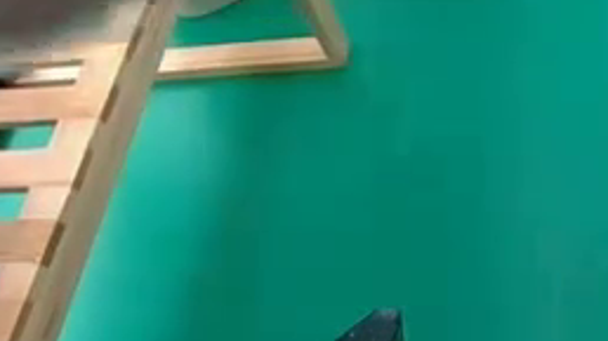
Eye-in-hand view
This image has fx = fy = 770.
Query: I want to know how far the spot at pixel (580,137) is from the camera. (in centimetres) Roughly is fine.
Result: 39
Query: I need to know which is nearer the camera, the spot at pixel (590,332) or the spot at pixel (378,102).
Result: spot at pixel (590,332)
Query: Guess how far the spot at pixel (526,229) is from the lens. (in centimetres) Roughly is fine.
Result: 37
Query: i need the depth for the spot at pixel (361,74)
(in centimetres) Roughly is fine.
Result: 47
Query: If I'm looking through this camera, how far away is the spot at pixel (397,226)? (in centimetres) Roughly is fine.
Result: 40
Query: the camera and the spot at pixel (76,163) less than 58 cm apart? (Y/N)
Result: Y.
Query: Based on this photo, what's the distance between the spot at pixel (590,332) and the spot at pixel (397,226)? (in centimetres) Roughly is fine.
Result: 12
